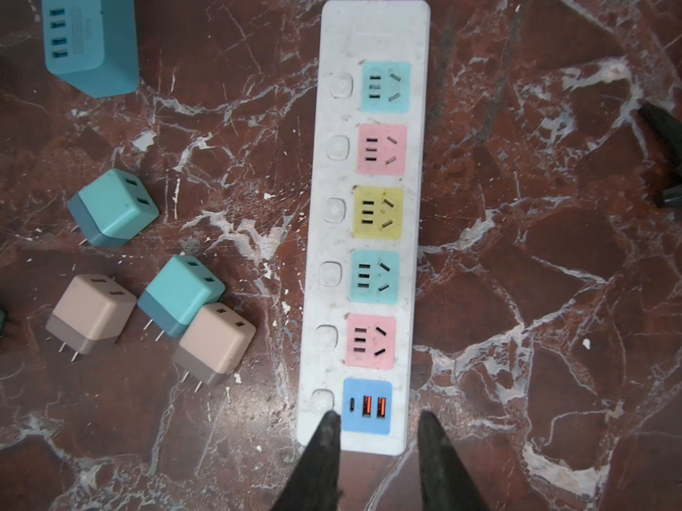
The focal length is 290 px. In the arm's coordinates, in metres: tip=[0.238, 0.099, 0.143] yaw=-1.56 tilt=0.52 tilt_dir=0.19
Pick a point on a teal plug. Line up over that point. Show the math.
Teal plug: pixel (113, 208)
Going straight down, the gripper lands at: (387, 344)
Offset right in the image ≈ -0.210 m
Offset up in the image ≈ 0.094 m
Image right, in the arm's axes = (cos(yaw), sin(yaw)) = (cos(-1.56), sin(-1.56)) = (0.011, -1.000)
Image up, in the arm's axes = (-sin(yaw), cos(yaw)) = (1.000, 0.011)
Move = offset right * image right + offset up * image up = -0.210 * (0.011, -1.000) + 0.094 * (1.000, 0.011) = (0.092, 0.211) m
Goal = tip + move = (0.238, 0.099) + (0.092, 0.211) = (0.330, 0.310) m
Distance to move = sqrt(0.092^2 + 0.211^2) = 0.230 m
Lined up before the move (within 0.02 m)? 0.230 >= 0.02, so no
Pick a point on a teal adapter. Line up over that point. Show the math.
Teal adapter: pixel (90, 33)
Going straight down, the gripper lands at: (387, 344)
Offset right in the image ≈ -0.226 m
Offset up in the image ≈ 0.220 m
Image right, in the arm's axes = (cos(yaw), sin(yaw)) = (cos(-1.56), sin(-1.56)) = (0.011, -1.000)
Image up, in the arm's axes = (-sin(yaw), cos(yaw)) = (1.000, 0.011)
Move = offset right * image right + offset up * image up = -0.226 * (0.011, -1.000) + 0.220 * (1.000, 0.011) = (0.218, 0.228) m
Goal = tip + move = (0.238, 0.099) + (0.218, 0.228) = (0.456, 0.327) m
Distance to move = sqrt(0.218^2 + 0.228^2) = 0.315 m
Lined up before the move (within 0.02 m)? 0.315 >= 0.02, so no
